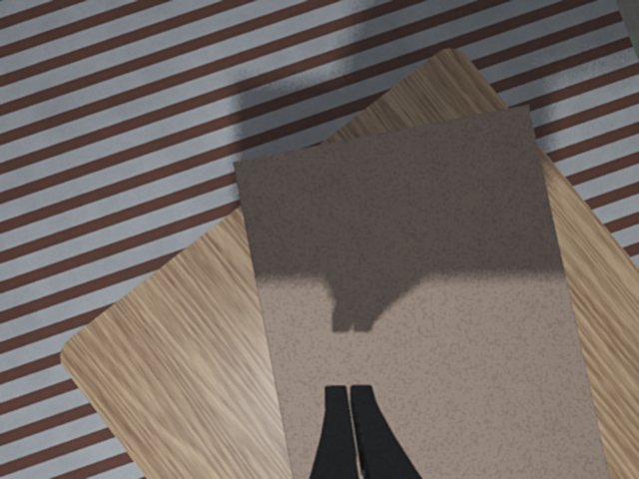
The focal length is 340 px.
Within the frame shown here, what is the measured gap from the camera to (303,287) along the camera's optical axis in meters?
0.16

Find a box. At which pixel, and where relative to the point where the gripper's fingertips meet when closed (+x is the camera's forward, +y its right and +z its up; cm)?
[424,297], offset (3.5, 3.8, 2.9)

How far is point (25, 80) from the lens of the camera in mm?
234

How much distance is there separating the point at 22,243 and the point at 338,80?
23.9cm

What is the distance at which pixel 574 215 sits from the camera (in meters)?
0.23

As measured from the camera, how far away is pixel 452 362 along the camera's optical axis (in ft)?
0.52

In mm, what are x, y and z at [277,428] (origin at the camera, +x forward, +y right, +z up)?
(226, -28, -124)

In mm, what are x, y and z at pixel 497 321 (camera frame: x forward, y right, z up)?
(160, 82, -38)

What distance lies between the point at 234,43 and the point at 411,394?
0.24 m

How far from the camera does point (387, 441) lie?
0.09m

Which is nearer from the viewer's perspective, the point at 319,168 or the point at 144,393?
the point at 319,168

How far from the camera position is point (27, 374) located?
22.8 centimetres

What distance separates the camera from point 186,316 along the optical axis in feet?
0.75

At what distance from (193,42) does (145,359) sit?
21.6cm

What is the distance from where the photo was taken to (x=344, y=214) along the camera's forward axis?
161 mm

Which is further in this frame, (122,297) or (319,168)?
(122,297)

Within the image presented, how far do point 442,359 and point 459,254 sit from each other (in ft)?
0.16
